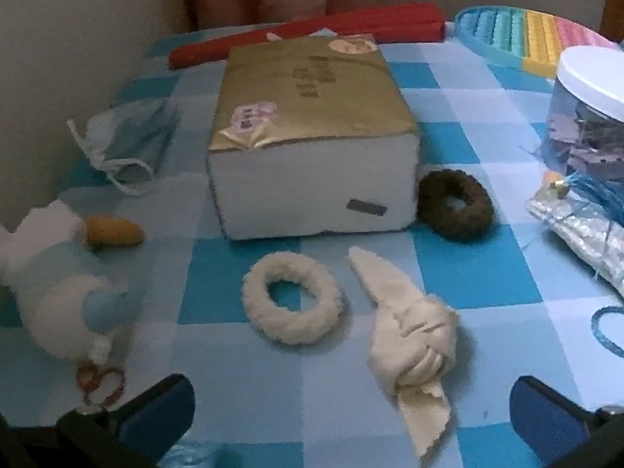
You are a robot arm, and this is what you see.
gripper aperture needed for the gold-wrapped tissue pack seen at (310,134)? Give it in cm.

8.9

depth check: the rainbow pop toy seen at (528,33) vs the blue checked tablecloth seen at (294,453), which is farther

rainbow pop toy

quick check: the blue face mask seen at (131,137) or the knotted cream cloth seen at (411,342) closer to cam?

knotted cream cloth

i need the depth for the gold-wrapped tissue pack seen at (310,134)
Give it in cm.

19.6

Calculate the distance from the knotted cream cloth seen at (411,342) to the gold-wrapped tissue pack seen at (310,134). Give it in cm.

9.5

